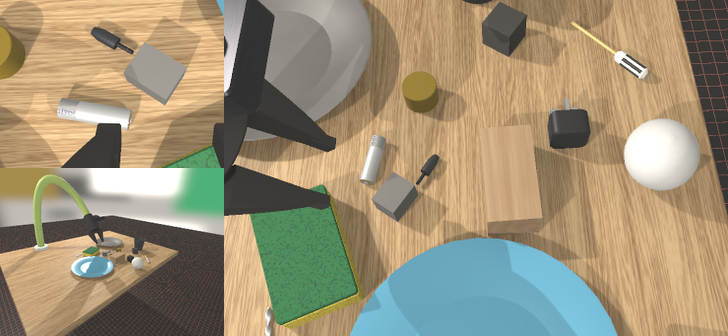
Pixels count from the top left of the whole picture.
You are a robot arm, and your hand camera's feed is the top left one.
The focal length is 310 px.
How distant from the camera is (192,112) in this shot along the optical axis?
0.710ft

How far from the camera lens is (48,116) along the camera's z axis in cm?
23.1

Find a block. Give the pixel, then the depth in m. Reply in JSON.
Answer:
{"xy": [155, 72], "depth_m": 0.200}

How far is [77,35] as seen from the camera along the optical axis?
9.49 inches

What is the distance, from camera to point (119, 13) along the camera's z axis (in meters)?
0.240

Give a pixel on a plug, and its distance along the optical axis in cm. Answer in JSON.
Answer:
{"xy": [109, 39], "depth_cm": 22.6}

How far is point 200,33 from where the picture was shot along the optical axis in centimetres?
22.8

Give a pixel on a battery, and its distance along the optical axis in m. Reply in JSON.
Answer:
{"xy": [93, 113], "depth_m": 0.212}

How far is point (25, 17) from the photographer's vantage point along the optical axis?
0.823ft

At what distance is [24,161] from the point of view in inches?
8.91

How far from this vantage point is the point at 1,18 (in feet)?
0.832
